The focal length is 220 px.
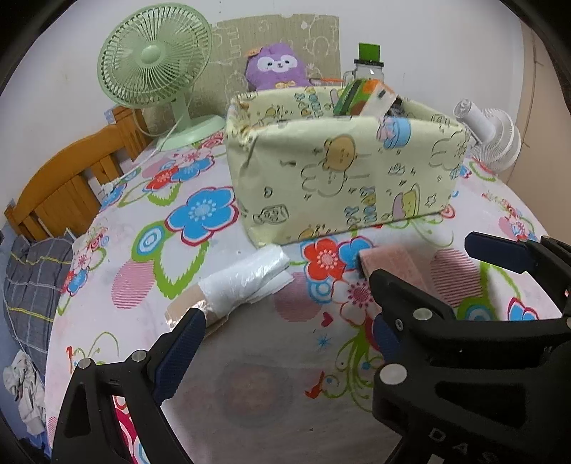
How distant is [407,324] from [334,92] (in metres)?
0.26

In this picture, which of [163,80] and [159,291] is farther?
[163,80]

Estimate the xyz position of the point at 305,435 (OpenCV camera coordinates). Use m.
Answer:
(0.010, 0.103, 0.090)

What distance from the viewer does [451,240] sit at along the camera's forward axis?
167 mm

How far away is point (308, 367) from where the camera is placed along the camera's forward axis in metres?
0.12

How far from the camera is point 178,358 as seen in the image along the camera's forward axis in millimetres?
76

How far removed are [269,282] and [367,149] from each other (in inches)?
4.32

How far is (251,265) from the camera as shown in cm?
14.8

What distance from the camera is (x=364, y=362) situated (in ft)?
0.38

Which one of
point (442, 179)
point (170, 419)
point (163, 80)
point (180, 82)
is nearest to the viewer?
point (170, 419)

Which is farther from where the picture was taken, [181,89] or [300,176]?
[181,89]

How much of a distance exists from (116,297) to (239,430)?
0.522 feet

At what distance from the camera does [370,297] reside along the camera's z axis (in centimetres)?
14.2

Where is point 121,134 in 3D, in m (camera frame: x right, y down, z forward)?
(-0.453, -0.313, 0.406)

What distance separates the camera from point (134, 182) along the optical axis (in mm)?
306

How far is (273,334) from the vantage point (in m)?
0.13
